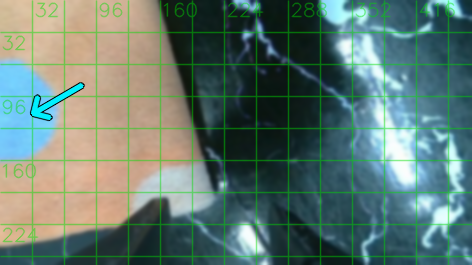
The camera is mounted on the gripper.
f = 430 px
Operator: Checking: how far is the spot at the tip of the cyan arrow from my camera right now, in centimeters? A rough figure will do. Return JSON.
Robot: {"value_cm": 18}
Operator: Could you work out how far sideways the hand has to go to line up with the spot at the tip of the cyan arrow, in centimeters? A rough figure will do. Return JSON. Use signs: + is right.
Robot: {"right_cm": -8}
